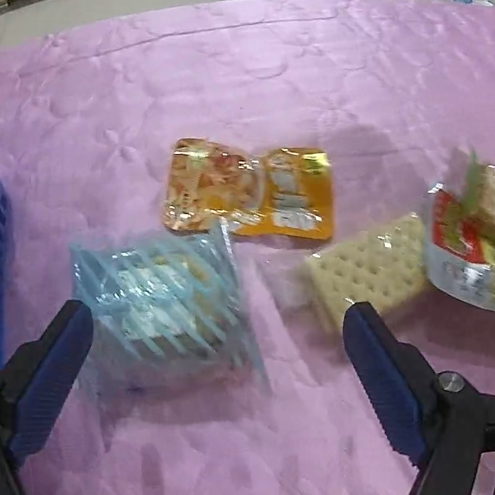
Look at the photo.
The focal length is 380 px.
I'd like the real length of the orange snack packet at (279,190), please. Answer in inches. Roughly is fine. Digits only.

4

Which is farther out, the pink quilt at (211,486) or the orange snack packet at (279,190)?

orange snack packet

